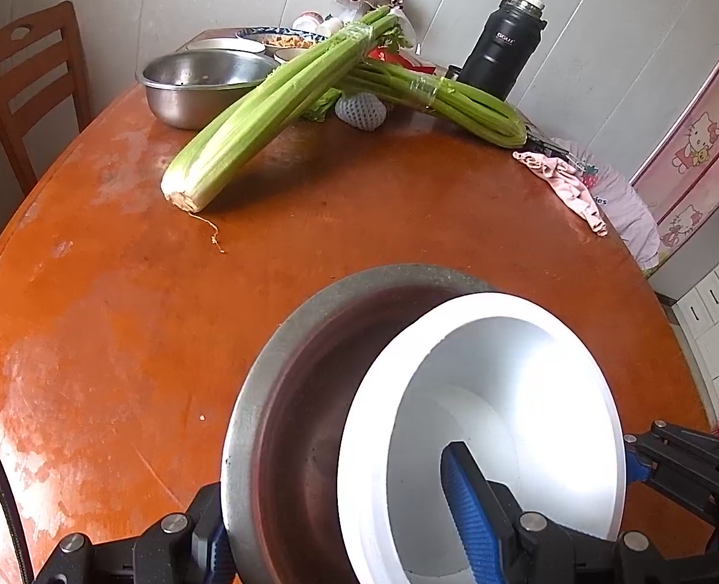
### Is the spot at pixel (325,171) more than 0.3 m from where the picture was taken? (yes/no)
Yes

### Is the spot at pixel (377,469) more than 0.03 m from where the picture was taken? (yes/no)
Yes

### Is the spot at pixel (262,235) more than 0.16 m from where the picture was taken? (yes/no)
Yes

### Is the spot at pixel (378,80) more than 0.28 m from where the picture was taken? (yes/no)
Yes

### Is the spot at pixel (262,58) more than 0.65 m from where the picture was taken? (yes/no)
No

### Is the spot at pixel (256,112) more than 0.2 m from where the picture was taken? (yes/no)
Yes

